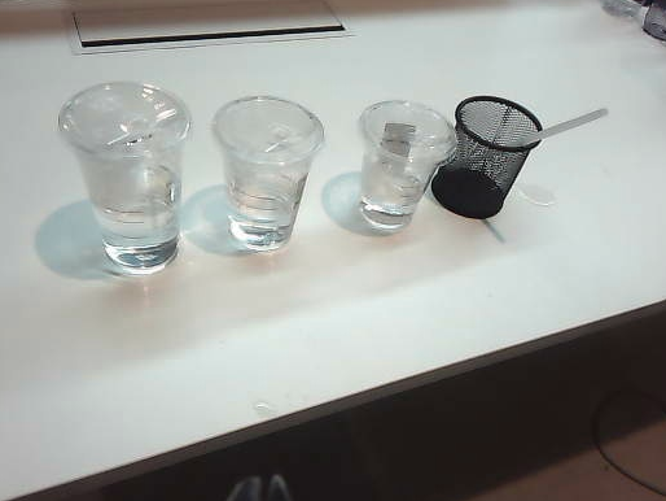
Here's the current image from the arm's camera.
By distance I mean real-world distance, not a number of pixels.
The distance of the spot at pixel 572,271 from the spot at pixel 465,118 is about 19.6 cm.
In camera coordinates, the spot at pixel 472,208 has a depth of 64.8 cm.
The camera is separated from the spot at pixel 465,118 by 63.1 cm.
